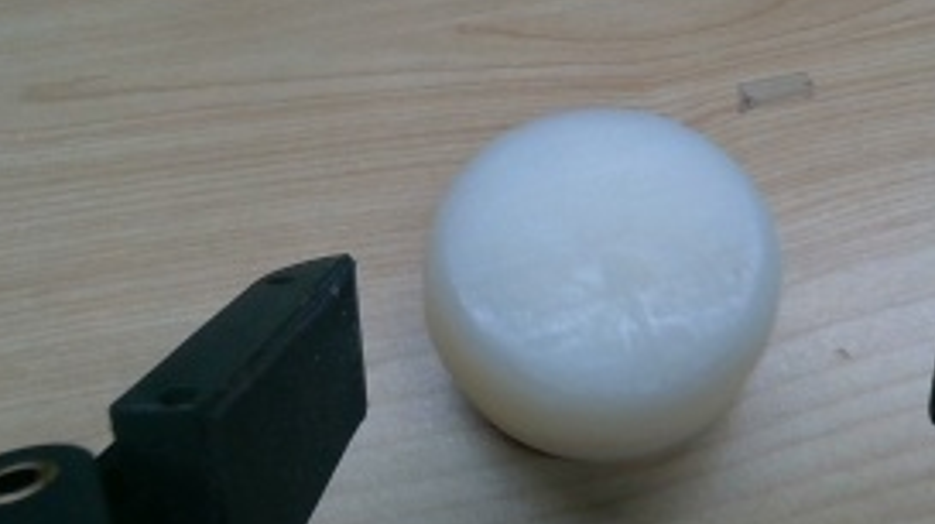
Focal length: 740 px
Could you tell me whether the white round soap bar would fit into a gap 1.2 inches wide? Nope
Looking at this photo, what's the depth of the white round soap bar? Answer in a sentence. Relative to the camera, the white round soap bar sits at a depth of 5 inches.
